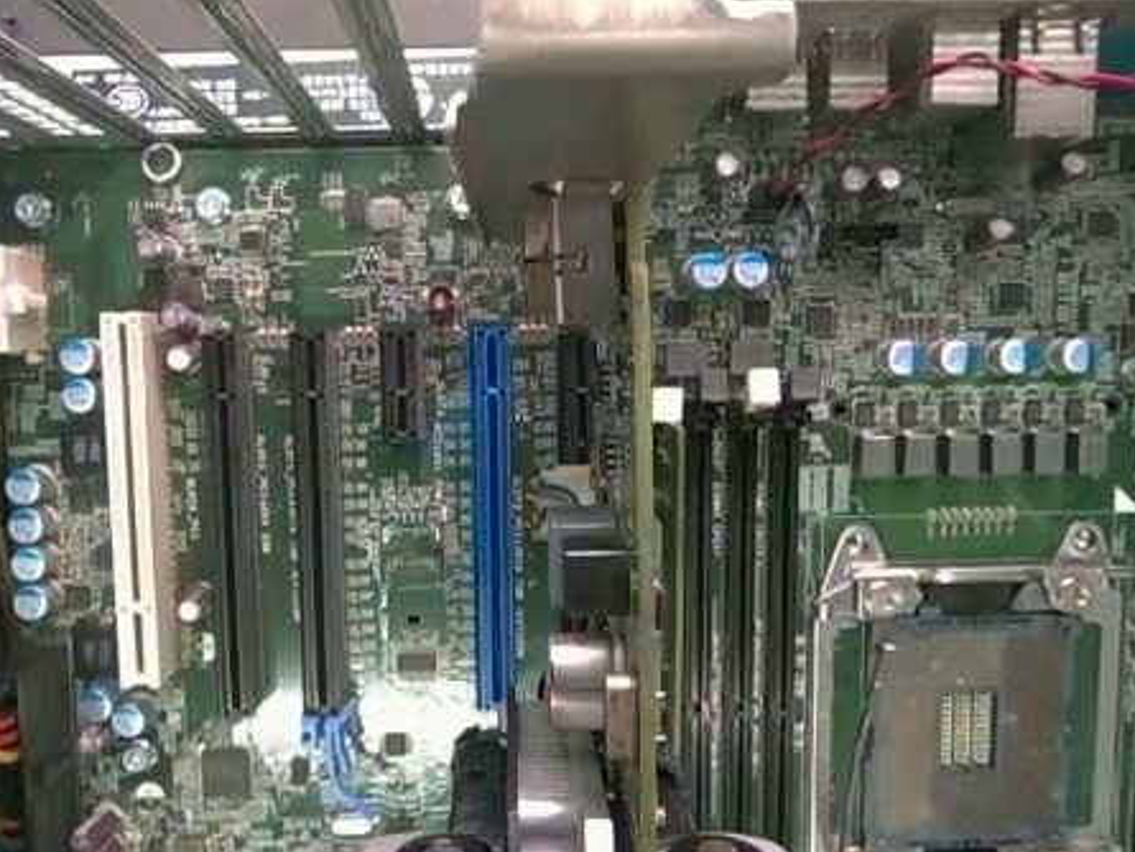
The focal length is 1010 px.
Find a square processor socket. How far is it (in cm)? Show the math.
Location: (970, 738)
Edges: (962, 846), (978, 617)
Apparent size = sqrt((978 - 962)**2 + (846 - 617)**2) = 230 px
Real size ~ 5.8 cm
Depth = focal length * real size / apparent size = 1010 * 5.8 / 230 = 25.5 cm
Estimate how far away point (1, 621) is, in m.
0.240
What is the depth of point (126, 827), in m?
0.247
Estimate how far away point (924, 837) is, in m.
0.247
